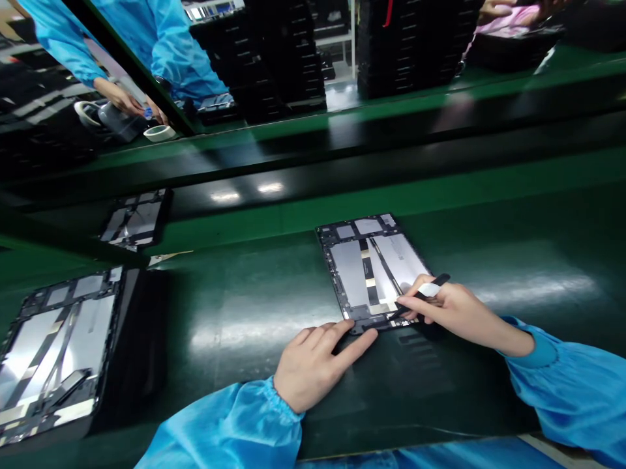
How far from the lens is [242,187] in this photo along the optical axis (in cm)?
118.6

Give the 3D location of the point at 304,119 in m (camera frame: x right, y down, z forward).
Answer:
(-0.031, -0.584, 0.803)

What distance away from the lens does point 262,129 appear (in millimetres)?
791

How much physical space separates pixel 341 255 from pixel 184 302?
299 mm

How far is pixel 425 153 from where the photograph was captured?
0.955 m

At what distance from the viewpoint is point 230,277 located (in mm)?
394

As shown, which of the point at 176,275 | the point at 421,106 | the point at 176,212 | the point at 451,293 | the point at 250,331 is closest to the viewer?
the point at 451,293

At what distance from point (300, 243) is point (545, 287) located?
405mm

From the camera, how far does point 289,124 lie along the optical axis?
79.7 cm

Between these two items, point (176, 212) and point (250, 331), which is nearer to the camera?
point (250, 331)

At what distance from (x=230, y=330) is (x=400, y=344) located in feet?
0.835

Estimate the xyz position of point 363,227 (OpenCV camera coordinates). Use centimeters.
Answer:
(9.4, -1.7, 38.3)

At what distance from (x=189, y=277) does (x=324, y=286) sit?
0.262m

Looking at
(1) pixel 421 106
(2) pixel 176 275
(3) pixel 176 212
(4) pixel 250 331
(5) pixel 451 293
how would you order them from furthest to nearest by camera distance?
1. (1) pixel 421 106
2. (3) pixel 176 212
3. (2) pixel 176 275
4. (4) pixel 250 331
5. (5) pixel 451 293

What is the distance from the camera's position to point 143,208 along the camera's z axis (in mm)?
571

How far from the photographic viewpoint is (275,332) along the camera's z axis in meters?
0.320

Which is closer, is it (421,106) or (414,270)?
(414,270)

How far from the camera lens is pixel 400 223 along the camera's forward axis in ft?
1.246

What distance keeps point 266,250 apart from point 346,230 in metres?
0.171

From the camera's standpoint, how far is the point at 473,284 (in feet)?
1.027

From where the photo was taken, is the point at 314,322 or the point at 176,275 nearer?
the point at 314,322

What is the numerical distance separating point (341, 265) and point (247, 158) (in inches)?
30.47

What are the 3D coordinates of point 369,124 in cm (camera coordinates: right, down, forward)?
(23.9, -60.9, 86.3)
